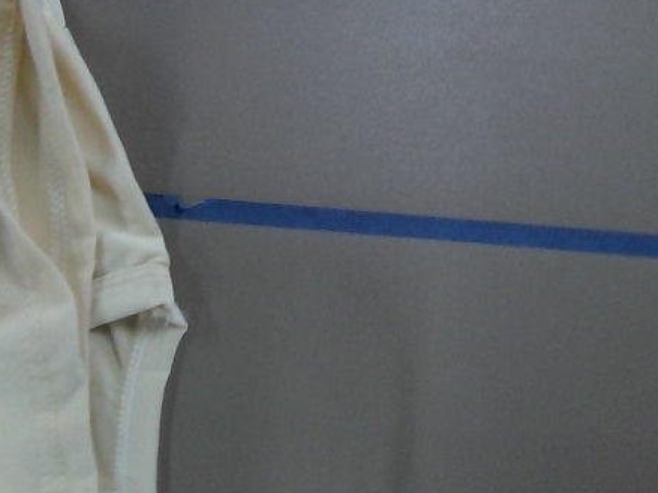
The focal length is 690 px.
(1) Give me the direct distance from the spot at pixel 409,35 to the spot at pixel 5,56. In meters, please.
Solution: 0.169
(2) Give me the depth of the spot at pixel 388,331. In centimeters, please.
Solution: 28.2
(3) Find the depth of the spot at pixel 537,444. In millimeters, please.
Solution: 281
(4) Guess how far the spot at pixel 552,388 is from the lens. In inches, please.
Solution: 11.2
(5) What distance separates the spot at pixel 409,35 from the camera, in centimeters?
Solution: 30.2
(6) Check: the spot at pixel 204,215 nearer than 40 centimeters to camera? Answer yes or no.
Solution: yes
